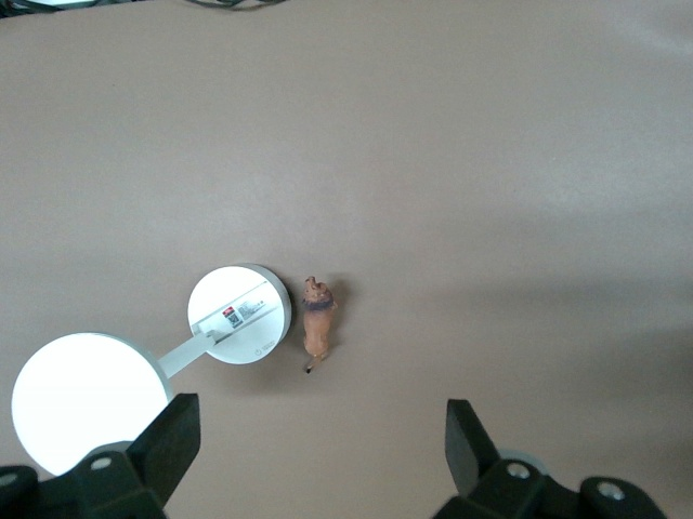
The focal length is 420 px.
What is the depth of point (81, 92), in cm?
51.6
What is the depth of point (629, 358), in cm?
48.5
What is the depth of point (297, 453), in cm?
54.0
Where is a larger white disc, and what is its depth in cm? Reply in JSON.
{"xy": [85, 401], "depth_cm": 31.4}
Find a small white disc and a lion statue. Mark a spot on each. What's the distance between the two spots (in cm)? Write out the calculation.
Small white disc: pixel (238, 314), depth ≈ 50.3 cm
Lion statue: pixel (318, 330), depth ≈ 46.6 cm
Difference across the image ≈ 10.0 cm
Depth difference = 50.3 - 46.6 = 3.7 cm
Total distance = sqrt(difference across the image^2 + depth difference^2) = sqrt(10.0^2 + 3.7^2) = 10.7 cm
